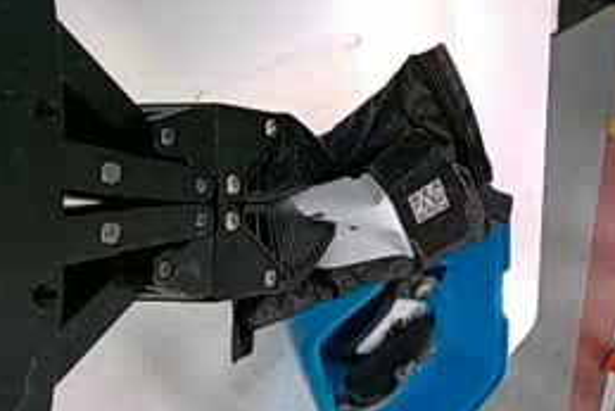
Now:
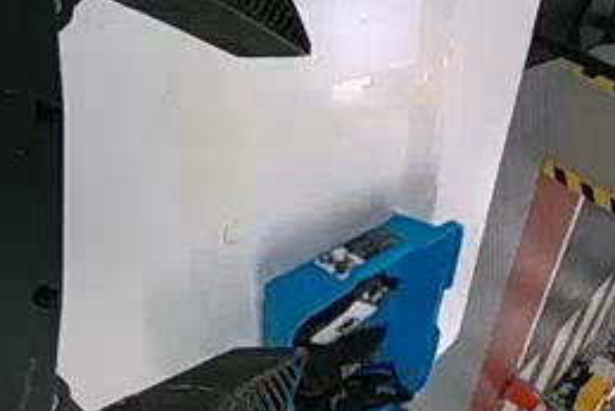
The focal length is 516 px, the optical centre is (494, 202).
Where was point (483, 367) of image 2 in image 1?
[578, 341]
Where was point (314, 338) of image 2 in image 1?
[359, 349]
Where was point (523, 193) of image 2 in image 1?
[591, 158]
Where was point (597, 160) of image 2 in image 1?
out of view
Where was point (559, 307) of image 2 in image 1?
out of view
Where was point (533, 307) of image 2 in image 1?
out of view
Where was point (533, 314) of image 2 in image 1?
out of view
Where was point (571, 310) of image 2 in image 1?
out of view
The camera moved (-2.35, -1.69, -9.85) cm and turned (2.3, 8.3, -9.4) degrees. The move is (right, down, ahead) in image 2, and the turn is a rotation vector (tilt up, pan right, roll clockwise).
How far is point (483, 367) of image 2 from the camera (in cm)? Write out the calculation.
Same point in image 1: (578, 341)
Lens distortion: small
Without the rotation = (578, 341) rotated by (-2.3, -8.3, 9.4) degrees = (478, 368)
Disparity in x = 478 − 483 = -5 px, too small to triangulate
Depth by eye ≈ 405.3 cm
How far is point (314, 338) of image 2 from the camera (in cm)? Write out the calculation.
Same point in image 1: (359, 349)
Lens distortion: small
Without the rotation = (359, 349) rotated by (-2.3, -8.3, 9.4) degrees = (247, 348)
Disparity in x = 247 − 314 = -67 px
Pixels from centre = 247 − 494 = -247 px
Depth = (focal length × move right − pixels from centre × move ahead) / disparity = (516 × (-2.35) − (-247) × (-9.85)) / (-67) = (-1212.6 − 2432.95) / (-67) = -3645.55 / (-67) = 54.4 cm
